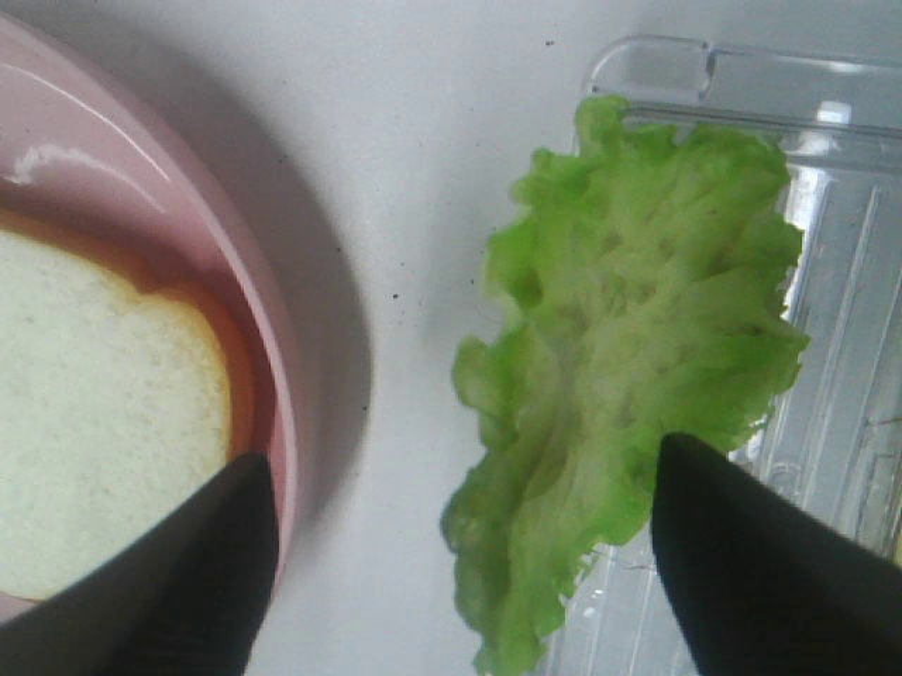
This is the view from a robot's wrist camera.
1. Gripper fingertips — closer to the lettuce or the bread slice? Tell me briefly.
The answer is the lettuce.
